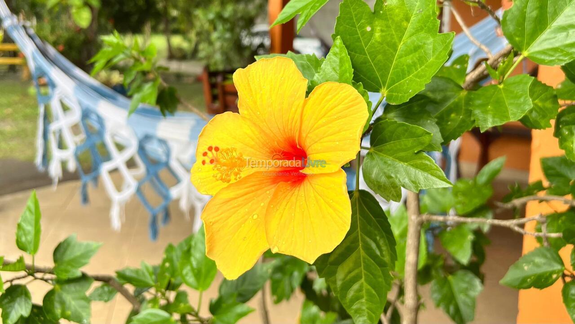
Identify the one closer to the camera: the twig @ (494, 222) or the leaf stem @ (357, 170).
the leaf stem

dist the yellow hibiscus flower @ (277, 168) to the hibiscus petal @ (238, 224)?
about 3.8 centimetres

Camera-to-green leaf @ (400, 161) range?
about 32.8 centimetres

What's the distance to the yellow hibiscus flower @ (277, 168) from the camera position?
about 32.9 centimetres

